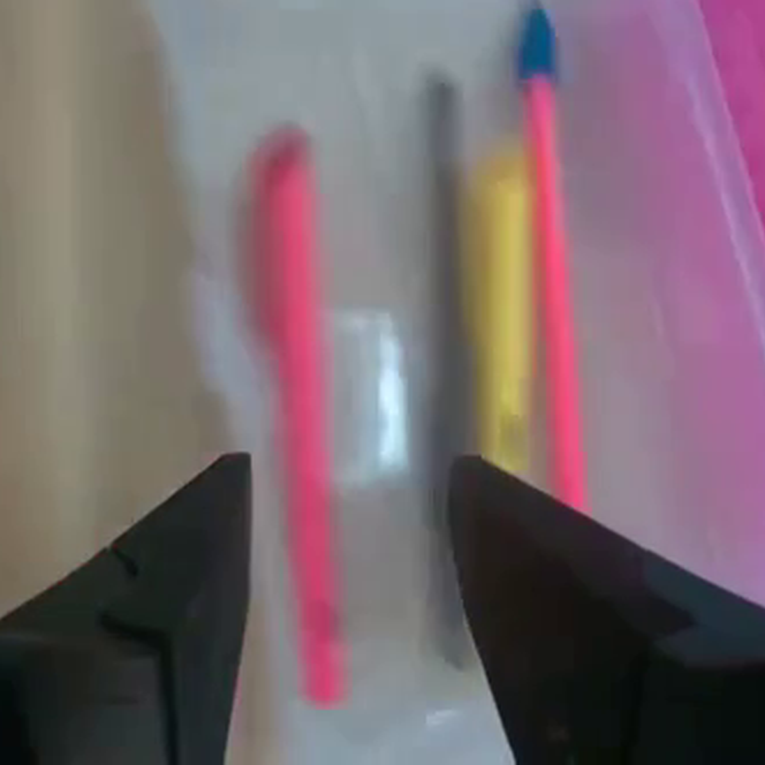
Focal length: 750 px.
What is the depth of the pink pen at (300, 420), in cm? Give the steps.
Physical size ≈ 14.3 cm
Opposite edges: (279, 130), (322, 704)
Apparent size = √((322 − 279)² + (704 − 130)²) = 576 px
Depth = focal length × physical size ÷ apparent size = 750 × 14.3 ÷ 576 = 18.6 cm
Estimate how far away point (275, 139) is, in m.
0.196
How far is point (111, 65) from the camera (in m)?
0.193
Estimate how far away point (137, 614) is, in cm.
6.2
